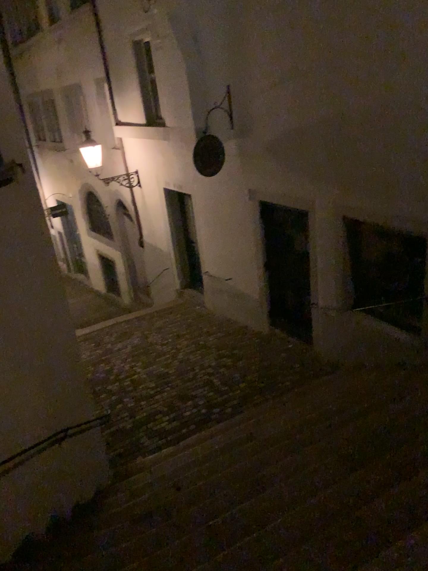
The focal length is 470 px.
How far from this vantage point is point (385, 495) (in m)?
2.46

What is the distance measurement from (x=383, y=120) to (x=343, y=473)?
333 cm

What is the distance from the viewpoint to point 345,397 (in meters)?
4.74

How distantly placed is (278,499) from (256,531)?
1.19ft

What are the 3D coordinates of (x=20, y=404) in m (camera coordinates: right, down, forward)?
(-1.39, 0.89, 3.38)

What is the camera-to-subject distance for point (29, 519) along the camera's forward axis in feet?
11.1

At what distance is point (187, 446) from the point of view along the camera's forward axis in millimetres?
4820

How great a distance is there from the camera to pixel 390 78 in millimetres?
4348

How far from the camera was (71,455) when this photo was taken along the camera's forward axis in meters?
4.00

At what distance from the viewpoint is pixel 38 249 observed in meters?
3.60

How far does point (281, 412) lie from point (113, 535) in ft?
7.18

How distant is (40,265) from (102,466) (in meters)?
2.13

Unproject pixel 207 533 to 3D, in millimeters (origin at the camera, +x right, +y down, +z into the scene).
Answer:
(-34, 1525, 2832)

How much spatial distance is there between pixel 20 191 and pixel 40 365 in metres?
1.32

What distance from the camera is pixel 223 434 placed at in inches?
187

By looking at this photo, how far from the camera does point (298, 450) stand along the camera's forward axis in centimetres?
370

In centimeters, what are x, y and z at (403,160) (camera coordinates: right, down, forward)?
(188, -117, 466)
